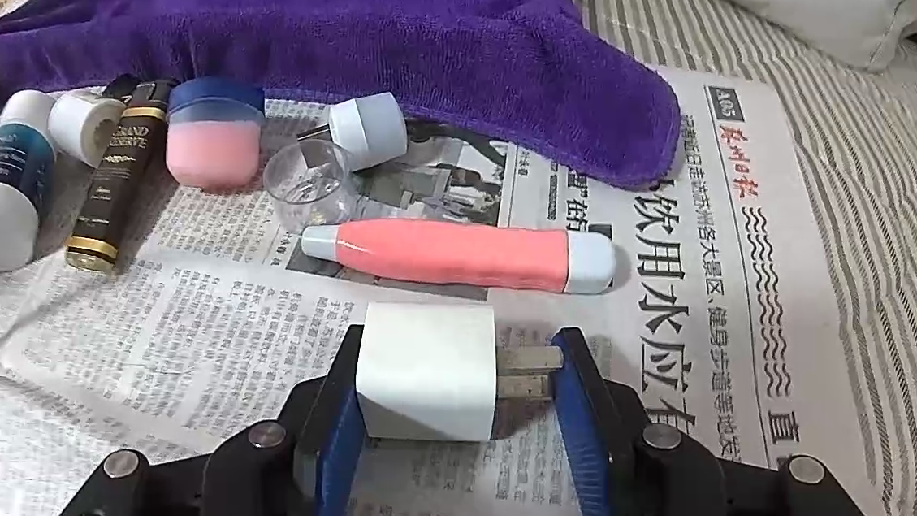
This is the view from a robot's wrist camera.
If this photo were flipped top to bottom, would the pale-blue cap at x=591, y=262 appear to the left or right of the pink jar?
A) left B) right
B)
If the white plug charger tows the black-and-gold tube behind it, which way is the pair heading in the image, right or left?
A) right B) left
A)
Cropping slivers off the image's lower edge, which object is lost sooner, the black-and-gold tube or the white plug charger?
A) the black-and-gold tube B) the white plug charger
B)
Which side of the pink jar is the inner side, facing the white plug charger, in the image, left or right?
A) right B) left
A)
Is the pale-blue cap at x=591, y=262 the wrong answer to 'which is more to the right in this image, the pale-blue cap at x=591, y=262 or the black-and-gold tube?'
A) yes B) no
B)
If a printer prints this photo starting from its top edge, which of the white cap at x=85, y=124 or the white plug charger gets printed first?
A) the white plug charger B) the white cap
B)
